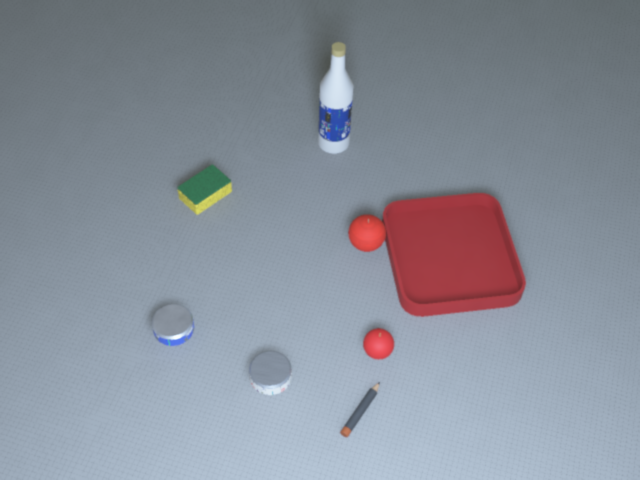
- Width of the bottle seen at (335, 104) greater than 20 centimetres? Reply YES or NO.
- NO.
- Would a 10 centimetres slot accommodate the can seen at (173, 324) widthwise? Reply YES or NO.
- YES.
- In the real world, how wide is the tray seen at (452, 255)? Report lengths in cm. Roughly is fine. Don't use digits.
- Twenty-eight centimetres.
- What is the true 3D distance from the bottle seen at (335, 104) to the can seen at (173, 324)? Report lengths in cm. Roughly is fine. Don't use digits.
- Sixty-two centimetres.
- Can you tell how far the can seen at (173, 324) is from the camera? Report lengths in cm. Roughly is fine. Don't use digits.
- One hundred eighty-nine centimetres.
